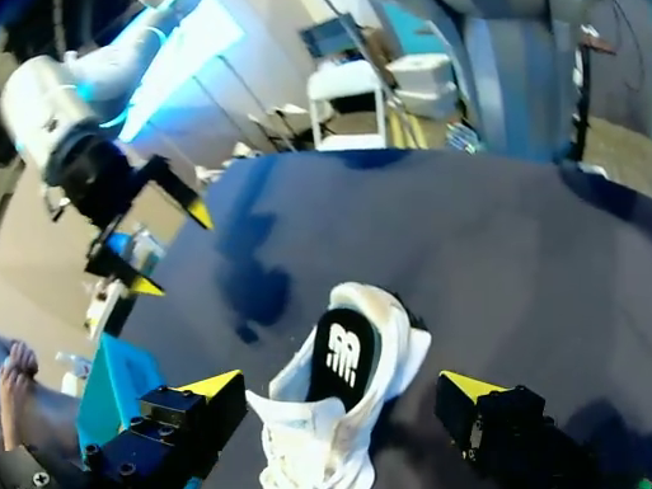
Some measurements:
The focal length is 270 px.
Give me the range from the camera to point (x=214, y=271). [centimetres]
56.0 cm or so.

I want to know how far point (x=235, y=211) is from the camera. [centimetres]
Looks like 67.1 cm.

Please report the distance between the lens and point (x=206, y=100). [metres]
The camera is 1.703 m from point (x=206, y=100).

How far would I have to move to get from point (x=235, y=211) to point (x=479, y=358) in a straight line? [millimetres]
628 mm or so.

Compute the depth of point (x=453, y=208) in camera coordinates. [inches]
I'd estimate 13.9 in.

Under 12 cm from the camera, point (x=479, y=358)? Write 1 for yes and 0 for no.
0

